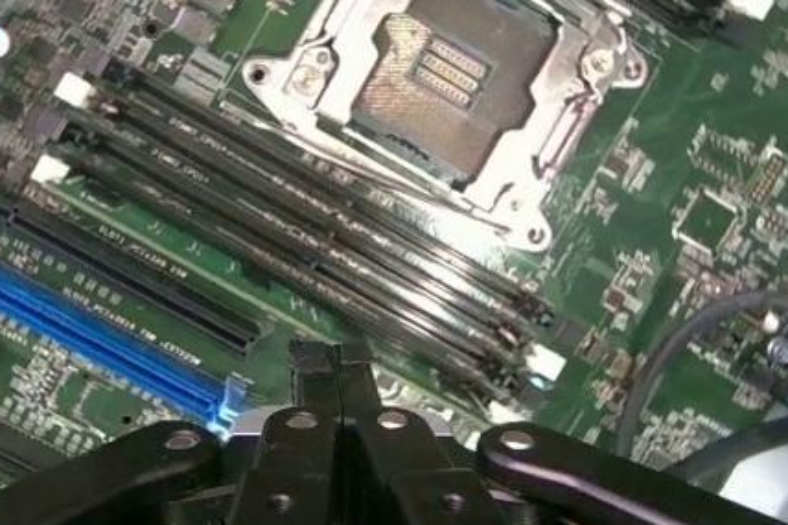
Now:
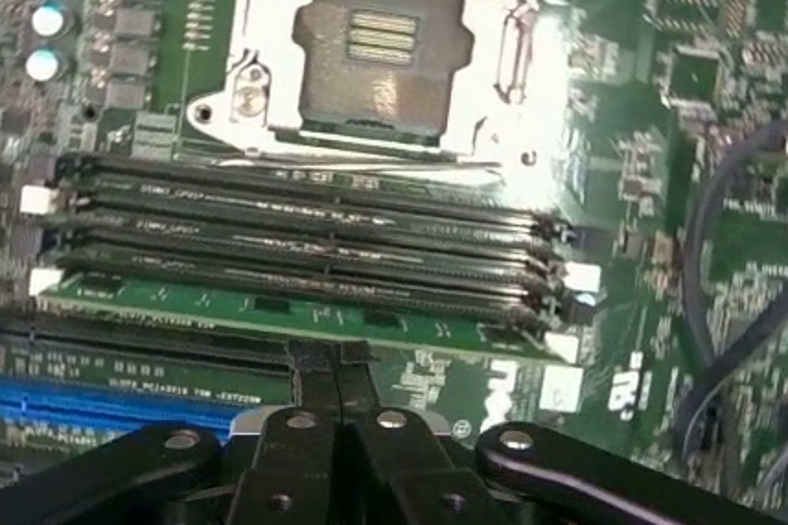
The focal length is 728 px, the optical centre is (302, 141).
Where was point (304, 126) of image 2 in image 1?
[349, 123]
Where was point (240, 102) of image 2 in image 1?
[298, 77]
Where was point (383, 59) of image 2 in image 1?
[444, 92]
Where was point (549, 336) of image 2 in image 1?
[494, 404]
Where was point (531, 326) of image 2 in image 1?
[478, 390]
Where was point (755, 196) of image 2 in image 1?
[719, 349]
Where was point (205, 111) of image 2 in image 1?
[261, 72]
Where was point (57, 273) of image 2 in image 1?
[64, 168]
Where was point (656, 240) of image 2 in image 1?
[617, 354]
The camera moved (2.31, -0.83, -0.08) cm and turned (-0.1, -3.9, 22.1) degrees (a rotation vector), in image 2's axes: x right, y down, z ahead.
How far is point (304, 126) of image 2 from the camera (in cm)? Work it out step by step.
Match in image 1: (349, 123)
Lens distortion: small
Without the rotation = (349, 123) rotated by (0.1, 3.9, -22.1) degrees = (387, 96)
Disparity in x = 387 − 304 = 83 px
Pixels from centre = 387 − 302 = 85 px
Depth = (focal length × move right − pixels from centre × move ahead) ÷ disparity = (728 × 2.31 − 85 × (-0.08)) ÷ 83 = (1681.68 − (-6.8)) ÷ 83 = 1688.48 ÷ 83 = 20.3 cm
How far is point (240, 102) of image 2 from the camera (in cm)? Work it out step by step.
Match in image 1: (298, 77)
Lens distortion: small
Without the rotation = (298, 77) rotated by (0.1, 3.9, -22.1) degrees = (322, 72)
Disparity in x = 322 − 240 = 82 px
Pixels from centre = 322 − 302 = 20 px
Depth = (focal length × move right − pixels from centre × move ahead) ÷ disparity = (728 × 2.31 − 20 × (-0.08)) ÷ 82 = (1681.68 − (-1.6)) ÷ 82 = 1683.28 ÷ 82 = 20.5 cm
